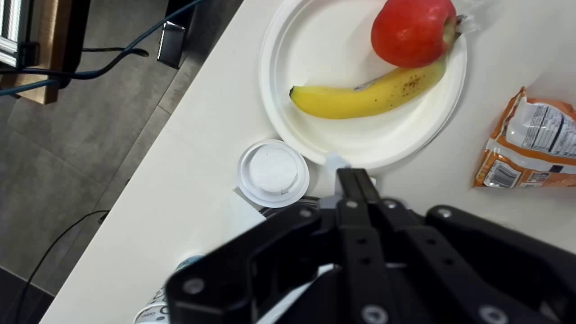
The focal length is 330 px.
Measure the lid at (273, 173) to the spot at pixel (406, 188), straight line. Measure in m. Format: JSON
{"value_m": 0.174}
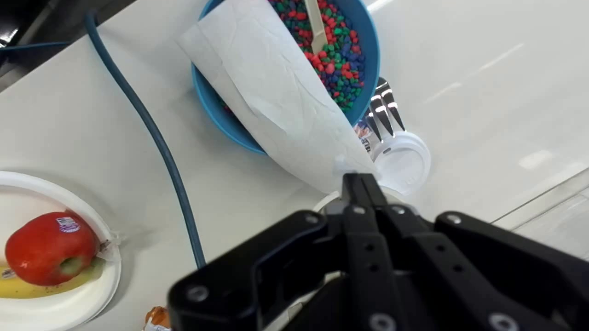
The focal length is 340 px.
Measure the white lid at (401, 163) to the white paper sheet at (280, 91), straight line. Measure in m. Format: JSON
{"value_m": 0.191}
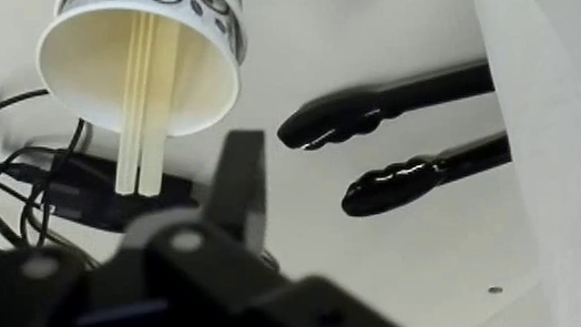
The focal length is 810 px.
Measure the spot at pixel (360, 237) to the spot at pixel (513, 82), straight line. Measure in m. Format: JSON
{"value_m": 0.447}
